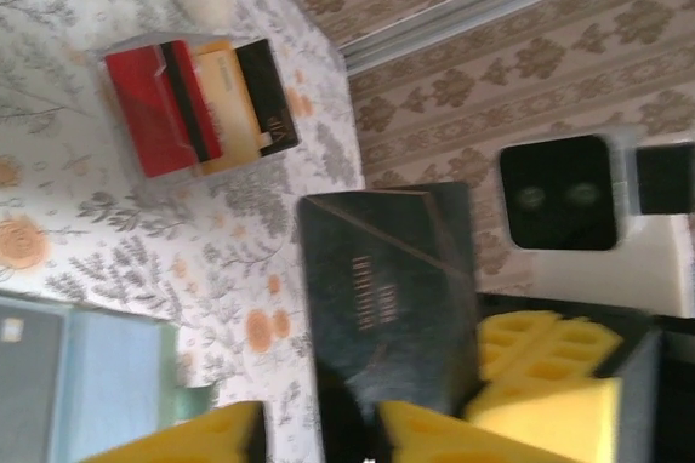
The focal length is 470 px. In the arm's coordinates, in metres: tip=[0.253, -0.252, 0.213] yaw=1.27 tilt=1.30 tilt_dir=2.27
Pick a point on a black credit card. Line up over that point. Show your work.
Black credit card: pixel (386, 286)
Going straight down, the gripper lands at: (320, 423)
Error right in the picture ~ -0.002 m
Error up in the picture ~ 0.024 m
Picture right, in the arm's axes = (cos(yaw), sin(yaw)) = (cos(1.27), sin(1.27)) = (0.296, 0.955)
Picture up, in the arm's axes = (-sin(yaw), cos(yaw)) = (-0.955, 0.296)
Move = error right * picture right + error up * picture up = -0.002 * (0.296, 0.955) + 0.024 * (-0.955, 0.296) = (-0.024, 0.005) m
Goal = tip + move = (0.253, -0.252) + (-0.024, 0.005) = (0.229, -0.247) m
Distance to move = sqrt((-0.024)**2 + 0.005**2) = 0.025 m
Lined up already (within 0.02 m)? 0.025 >= 0.02, so no
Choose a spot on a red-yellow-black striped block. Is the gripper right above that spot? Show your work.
Red-yellow-black striped block: pixel (198, 104)
Going straight down, the gripper lands at: (320, 423)
Error right in the picture ~ 0.091 m, after correcting for the viewing angle (in raw pixels, the point is left of the landing spot)
Error up in the picture ~ 0.236 m
Picture right, in the arm's axes = (cos(yaw), sin(yaw)) = (cos(1.27), sin(1.27)) = (0.296, 0.955)
Picture up, in the arm's axes = (-sin(yaw), cos(yaw)) = (-0.955, 0.296)
Move = error right * picture right + error up * picture up = 0.091 * (0.296, 0.955) + 0.236 * (-0.955, 0.296) = (-0.198, 0.157) m
Goal = tip + move = (0.253, -0.252) + (-0.198, 0.157) = (0.055, -0.095) m
Distance to move = sqrt((-0.198)**2 + 0.157**2) = 0.253 m
Lined up (within 0.02 m)? 0.253 >= 0.02, so no
